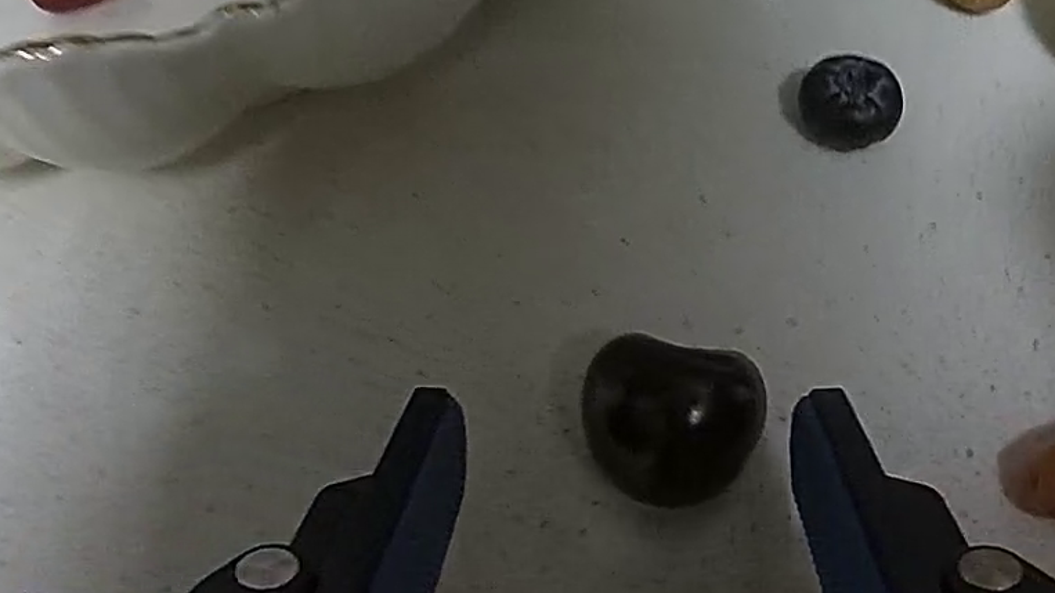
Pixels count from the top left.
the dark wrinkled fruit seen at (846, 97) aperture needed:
23 mm
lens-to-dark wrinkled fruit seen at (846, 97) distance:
173 mm
